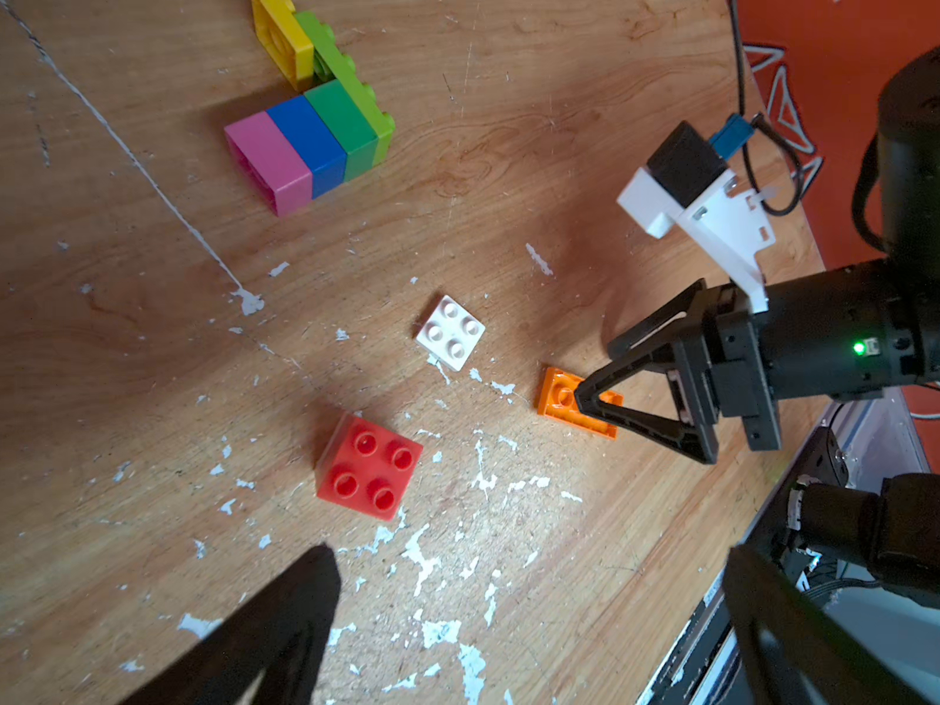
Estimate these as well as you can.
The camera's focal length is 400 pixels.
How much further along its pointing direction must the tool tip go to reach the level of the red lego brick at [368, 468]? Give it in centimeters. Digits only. 6.0
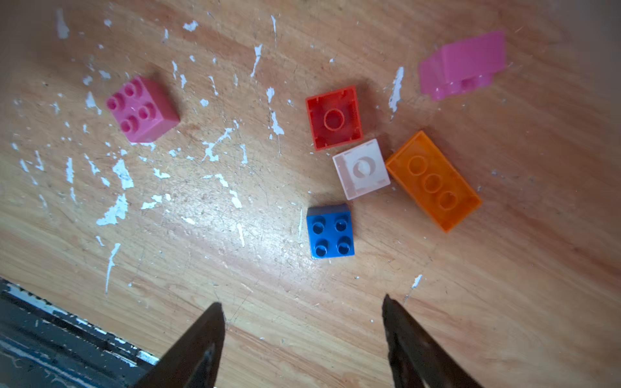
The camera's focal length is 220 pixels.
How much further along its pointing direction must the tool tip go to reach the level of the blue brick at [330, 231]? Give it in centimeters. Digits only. 6.5
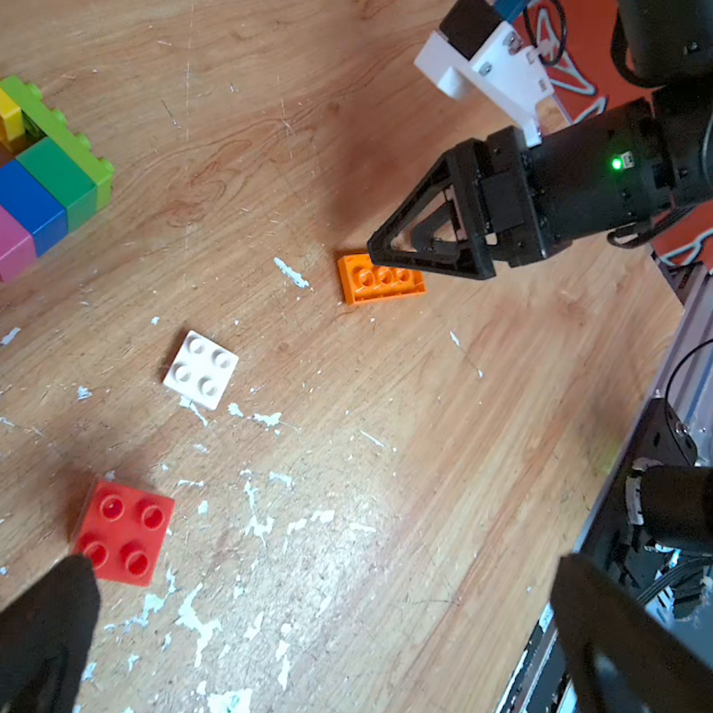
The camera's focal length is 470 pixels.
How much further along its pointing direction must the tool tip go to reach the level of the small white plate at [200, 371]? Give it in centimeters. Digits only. 15.6
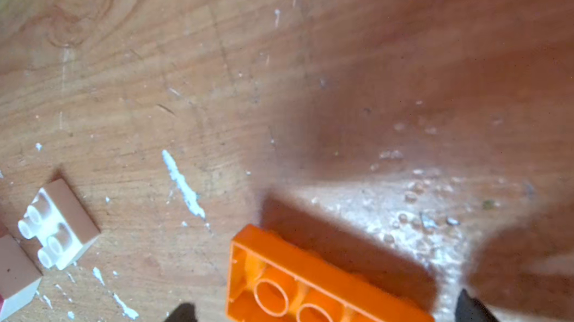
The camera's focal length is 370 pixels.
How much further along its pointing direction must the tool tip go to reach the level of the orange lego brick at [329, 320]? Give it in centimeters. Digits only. 1.0
